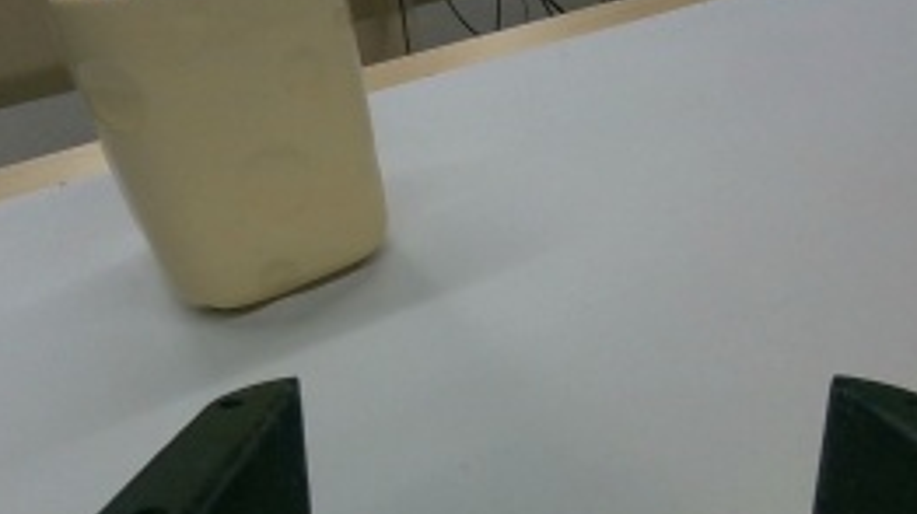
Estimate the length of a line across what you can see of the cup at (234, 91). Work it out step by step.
True size ~ 8.3 cm
Endpoints: (101, 147), (353, 42)
Apparent size = sqrt((353 - 101)**2 + (147 - 42)**2) = 273 px
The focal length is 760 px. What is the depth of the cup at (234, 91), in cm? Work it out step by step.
Distance from the camera = focal length * true size / apparent size = 760 * 8.3 / 273 = 23.1 cm
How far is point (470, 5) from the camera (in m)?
2.005
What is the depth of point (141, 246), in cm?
31.5
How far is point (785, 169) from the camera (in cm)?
32.4
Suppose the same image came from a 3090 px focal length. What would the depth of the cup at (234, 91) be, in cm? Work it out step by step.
Distance from the camera = focal length * true size / apparent size = 3090 * 8.3 / 273 = 93.9 cm
